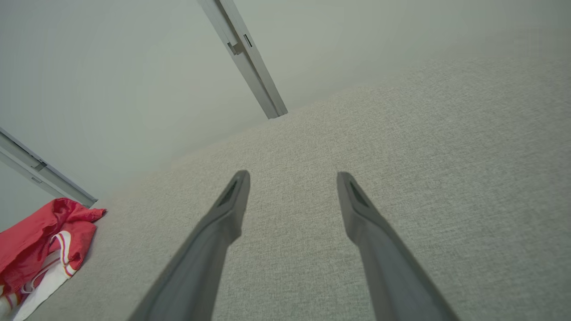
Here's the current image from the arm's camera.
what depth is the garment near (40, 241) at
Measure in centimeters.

The garment near (40, 241) sits about 37.2 cm away.

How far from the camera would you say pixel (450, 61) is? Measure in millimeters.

Looks like 316 mm.

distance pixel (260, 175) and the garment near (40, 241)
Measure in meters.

Approximately 0.430 m.

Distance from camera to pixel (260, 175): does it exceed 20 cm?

yes

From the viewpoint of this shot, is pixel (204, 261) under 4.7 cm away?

no

